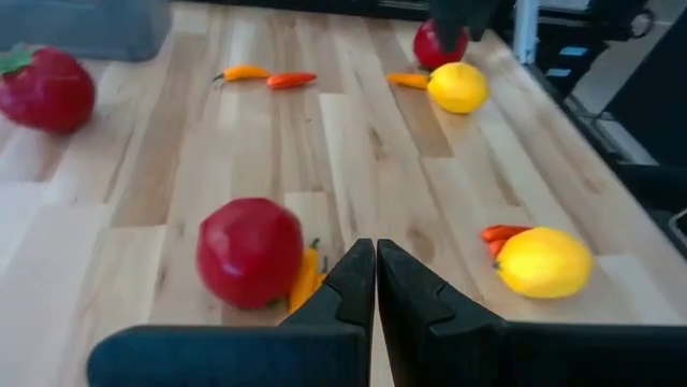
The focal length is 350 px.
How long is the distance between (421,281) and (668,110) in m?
2.308

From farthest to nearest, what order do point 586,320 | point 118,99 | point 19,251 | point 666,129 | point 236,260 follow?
point 666,129
point 118,99
point 586,320
point 19,251
point 236,260

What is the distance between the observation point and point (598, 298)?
0.275 metres

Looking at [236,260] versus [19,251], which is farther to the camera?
[19,251]

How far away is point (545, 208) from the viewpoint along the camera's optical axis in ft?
1.084

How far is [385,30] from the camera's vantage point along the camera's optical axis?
0.516 metres

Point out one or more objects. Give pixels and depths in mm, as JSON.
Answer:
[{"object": "red fruit", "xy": [249, 253], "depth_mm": 196}]

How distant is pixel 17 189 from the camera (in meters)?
0.257

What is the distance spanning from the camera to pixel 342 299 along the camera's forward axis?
0.066 meters

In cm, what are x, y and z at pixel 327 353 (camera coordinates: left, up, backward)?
(0.2, -1.6, -3.5)

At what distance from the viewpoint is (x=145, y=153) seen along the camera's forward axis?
29.8 centimetres

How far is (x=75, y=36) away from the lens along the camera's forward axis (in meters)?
0.347

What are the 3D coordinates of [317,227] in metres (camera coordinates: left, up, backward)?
(0.023, -0.025, -0.278)

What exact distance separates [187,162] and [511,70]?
1.474ft

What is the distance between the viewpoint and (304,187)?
11.87 inches

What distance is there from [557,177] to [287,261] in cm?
30.4

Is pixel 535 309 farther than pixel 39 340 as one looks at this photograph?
Yes

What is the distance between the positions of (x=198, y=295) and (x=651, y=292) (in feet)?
1.170
